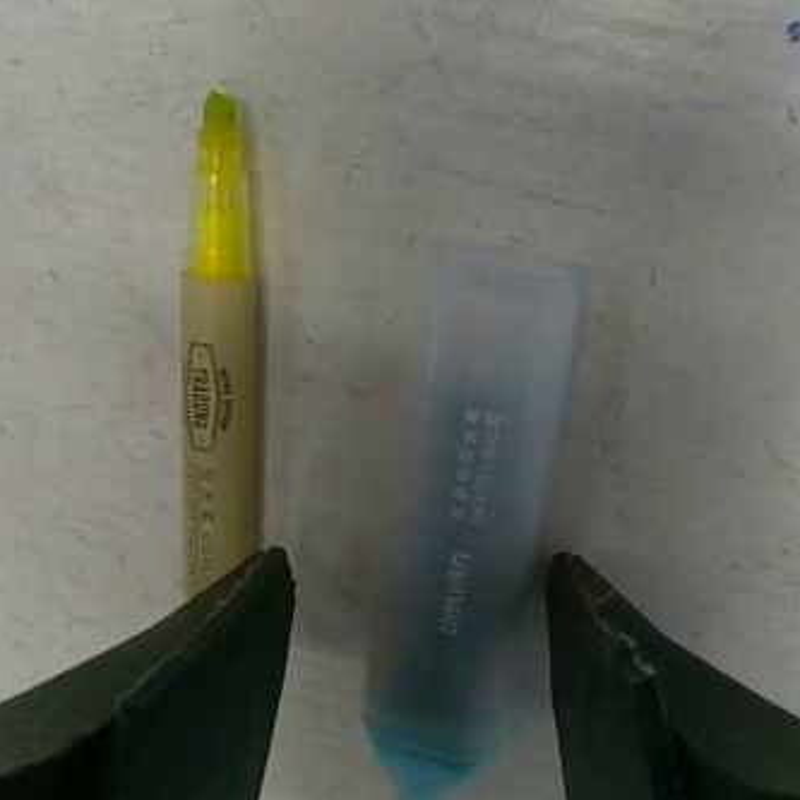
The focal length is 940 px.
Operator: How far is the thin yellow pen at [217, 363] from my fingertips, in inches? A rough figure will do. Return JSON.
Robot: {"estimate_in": 2}
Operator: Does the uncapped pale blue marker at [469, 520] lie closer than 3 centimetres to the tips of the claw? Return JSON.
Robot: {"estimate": true}
